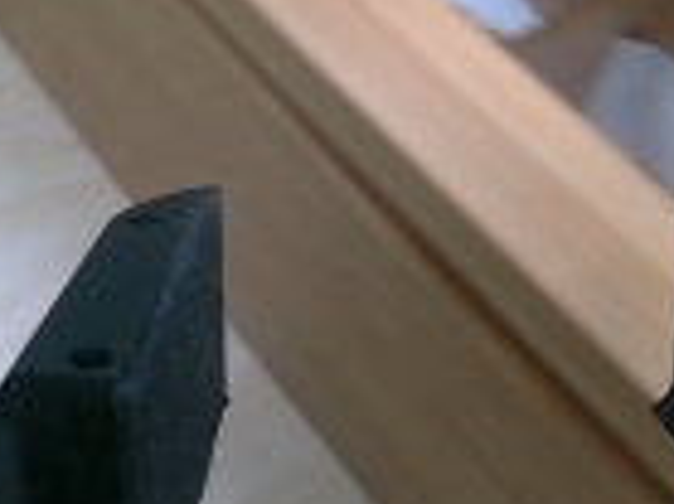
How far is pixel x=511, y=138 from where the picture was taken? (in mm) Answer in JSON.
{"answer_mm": 138}
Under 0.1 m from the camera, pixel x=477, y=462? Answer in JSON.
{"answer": false}
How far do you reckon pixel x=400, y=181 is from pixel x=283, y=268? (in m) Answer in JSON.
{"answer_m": 0.050}
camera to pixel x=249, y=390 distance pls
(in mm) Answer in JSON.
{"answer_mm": 212}
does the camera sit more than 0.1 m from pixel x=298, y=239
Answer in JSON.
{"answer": true}
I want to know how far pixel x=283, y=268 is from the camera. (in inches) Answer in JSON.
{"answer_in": 7.2}
